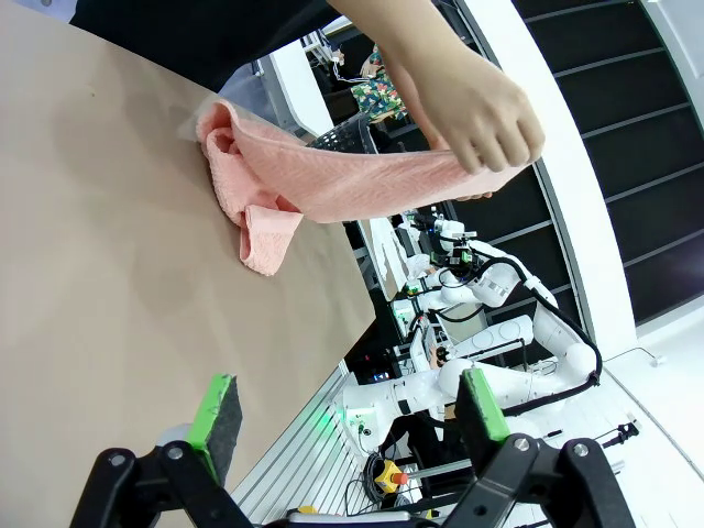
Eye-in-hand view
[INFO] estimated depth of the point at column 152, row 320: 38.2 cm
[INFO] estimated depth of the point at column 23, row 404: 21.1 cm
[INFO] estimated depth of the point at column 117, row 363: 31.8 cm
